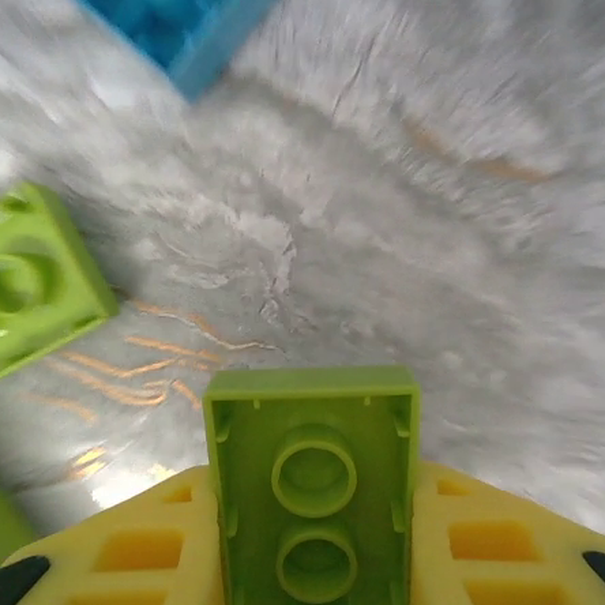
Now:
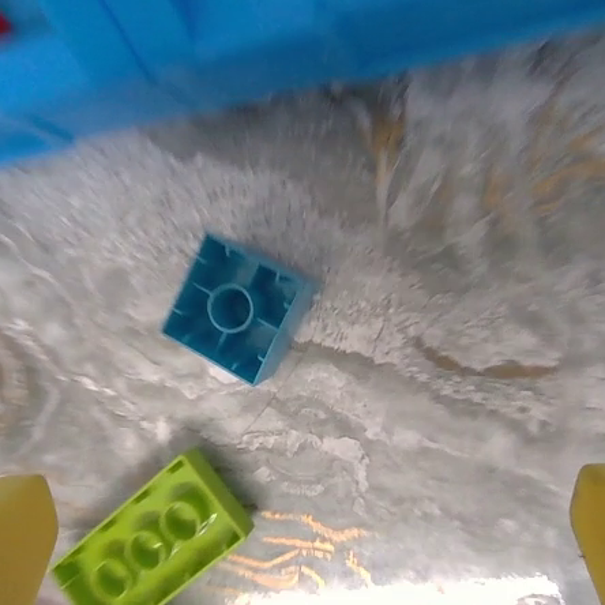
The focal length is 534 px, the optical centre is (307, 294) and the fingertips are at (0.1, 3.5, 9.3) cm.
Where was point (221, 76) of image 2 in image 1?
out of view
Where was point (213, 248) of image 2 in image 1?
out of view
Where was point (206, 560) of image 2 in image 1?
[36, 347]
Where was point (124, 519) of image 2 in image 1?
out of view
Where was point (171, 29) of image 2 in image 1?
out of view
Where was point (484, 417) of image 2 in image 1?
[456, 222]
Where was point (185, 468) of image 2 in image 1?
[31, 213]
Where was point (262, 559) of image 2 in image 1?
[120, 365]
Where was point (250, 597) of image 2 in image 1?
[93, 415]
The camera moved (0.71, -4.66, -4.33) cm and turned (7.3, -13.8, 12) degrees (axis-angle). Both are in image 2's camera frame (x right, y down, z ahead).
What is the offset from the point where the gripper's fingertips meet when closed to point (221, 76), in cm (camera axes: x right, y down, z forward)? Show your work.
Match in image 1: out of view, so can't triangulate
Estimated depth ~ 12.7 cm
Right of the camera = (x - centre x) * depth / focal length = (221 - 307) * 12.7 / 534 = -2.0 cm
Down from the camera = (y - centre y) * depth / focal length = (76 - 294) * 12.7 / 534 = -5.2 cm
Offset = (right, down, depth) - fingertips = (-2.0, -5.2, 12.7) - (0.1, 3.5, 9.3) = (-2.1, -8.7, 3.4) cm
Between the fingers? no
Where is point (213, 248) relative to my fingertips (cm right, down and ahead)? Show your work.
Match in image 1: out of view, so can't triangulate
Estimated depth ~ 15.0 cm
Right of the camera = (x - centre x) * depth / focal length = (213 - 307) * 15.0 / 534 = -2.6 cm
Down from the camera = (y - centre y) * depth / focal length = (248 - 294) * 15.0 / 534 = -1.3 cm
Offset = (right, down, depth) - fingertips = (-2.6, -1.3, 15.0) - (0.1, 3.5, 9.3) = (-2.7, -4.8, 5.7) cm
Between the fingers? no
